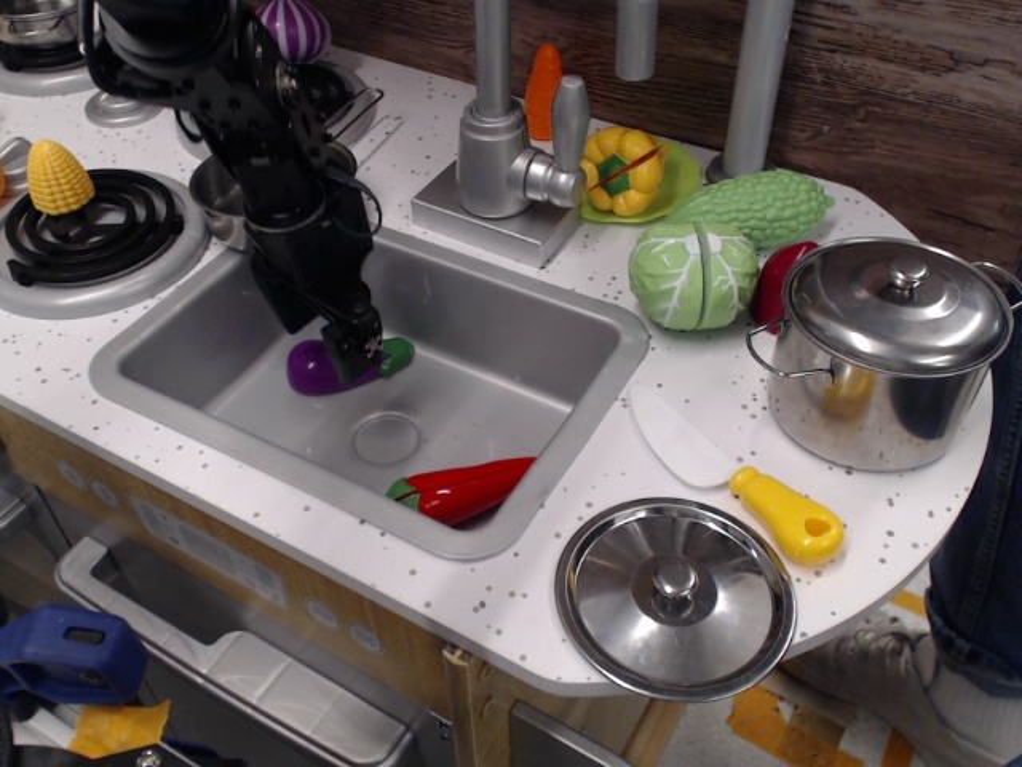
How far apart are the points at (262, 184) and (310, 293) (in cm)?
6.5
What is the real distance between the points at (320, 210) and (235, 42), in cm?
12.7
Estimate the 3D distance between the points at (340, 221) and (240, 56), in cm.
11.5
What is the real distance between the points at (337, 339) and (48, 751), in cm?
25.9
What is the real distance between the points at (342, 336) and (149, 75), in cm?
17.5
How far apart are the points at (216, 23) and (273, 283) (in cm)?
20.9
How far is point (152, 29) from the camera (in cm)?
32.3
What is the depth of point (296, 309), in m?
0.554
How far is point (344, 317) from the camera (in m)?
0.492
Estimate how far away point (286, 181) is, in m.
0.444
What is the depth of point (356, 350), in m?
0.504
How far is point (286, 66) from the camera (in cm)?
42.4
